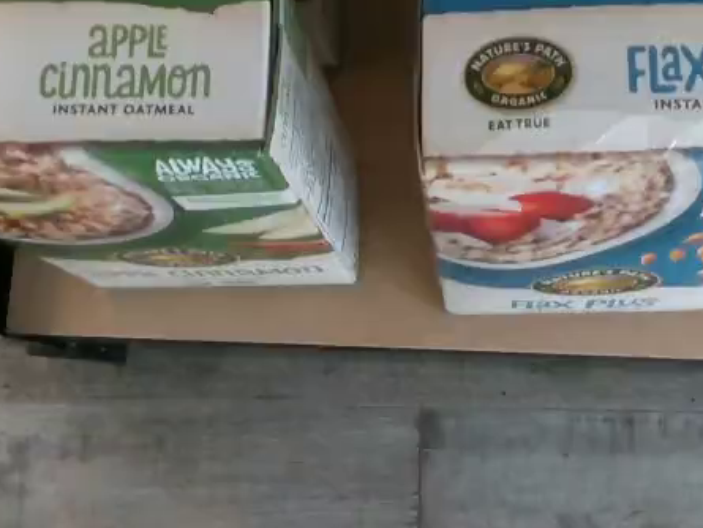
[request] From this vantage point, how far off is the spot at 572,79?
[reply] Roughly 25.5 cm.
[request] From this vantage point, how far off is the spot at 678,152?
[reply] Roughly 25.0 cm.
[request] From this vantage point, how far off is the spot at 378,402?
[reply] Roughly 52.8 cm.
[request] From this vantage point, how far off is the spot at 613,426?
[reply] Roughly 50.7 cm.
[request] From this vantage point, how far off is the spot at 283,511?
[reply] Roughly 52.6 cm.
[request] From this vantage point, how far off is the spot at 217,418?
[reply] Roughly 54.0 cm.
